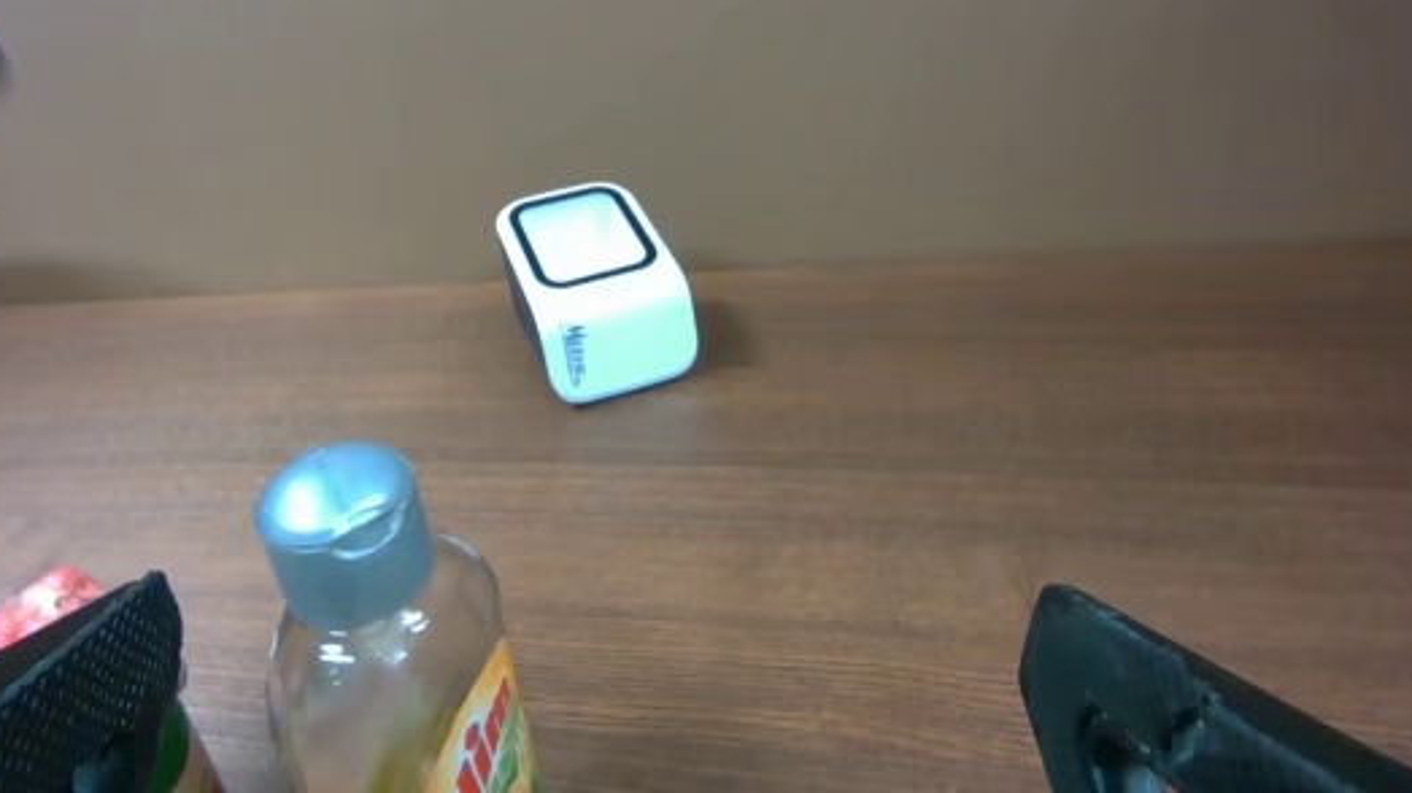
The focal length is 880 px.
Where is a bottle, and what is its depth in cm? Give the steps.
Position in the image: (398, 716)
Edge pixels: (280, 626), (501, 613)
Apparent size = sqrt((501 - 280)^2 + (626 - 613)^2) = 221 px
Real size ≈ 4.8 cm
Distance = focal length * real size / apparent size = 880 * 4.8 / 221 = 19.1 cm
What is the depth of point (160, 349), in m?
0.641
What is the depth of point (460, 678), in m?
0.186
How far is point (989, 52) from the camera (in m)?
0.534
